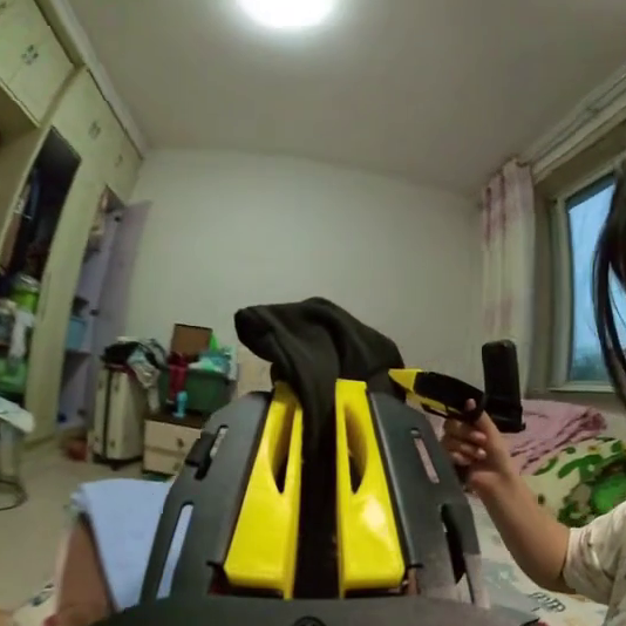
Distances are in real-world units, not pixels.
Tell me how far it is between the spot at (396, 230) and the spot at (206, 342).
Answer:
About 2.12 m.
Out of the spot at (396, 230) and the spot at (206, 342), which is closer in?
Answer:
The nearer one is the spot at (206, 342).
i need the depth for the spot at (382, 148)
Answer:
Somewhere near 2.99 m.
